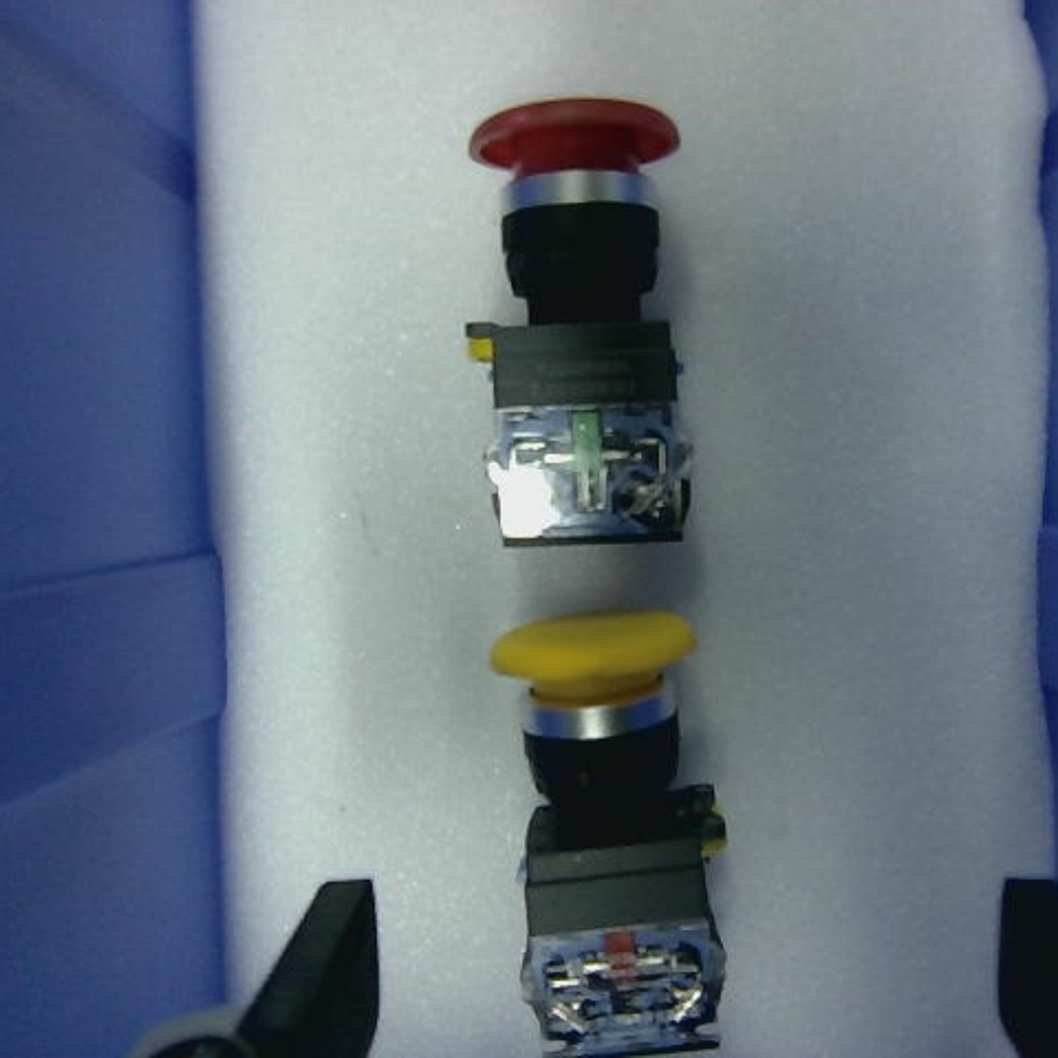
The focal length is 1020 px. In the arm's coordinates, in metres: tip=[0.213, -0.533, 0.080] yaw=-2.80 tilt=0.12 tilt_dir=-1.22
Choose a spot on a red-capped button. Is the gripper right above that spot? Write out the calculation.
Red-capped button: pixel (560, 133)
Where the gripper would land: (689, 854)
Error right in the picture ≈ -0.020 m
Error up in the picture ≈ 0.126 m
Picture right, in the arm's axes = (cos(yaw), sin(yaw)) = (cos(-2.80), sin(-2.80)) = (-0.942, -0.335)
Picture up, in the arm's axes = (-sin(yaw), cos(yaw)) = (0.335, -0.942)
Move = error right * picture right + error up * picture up = -0.020 * (-0.942, -0.335) + 0.126 * (0.335, -0.942) = (0.061, -0.112) m
Goal = tip + move = (0.213, -0.533) + (0.061, -0.112) = (0.274, -0.645) m
Distance to move = sqrt(0.061^2 + (-0.112)^2) = 0.128 m
Lined up (within 0.02 m)? 0.128 >= 0.02, so no
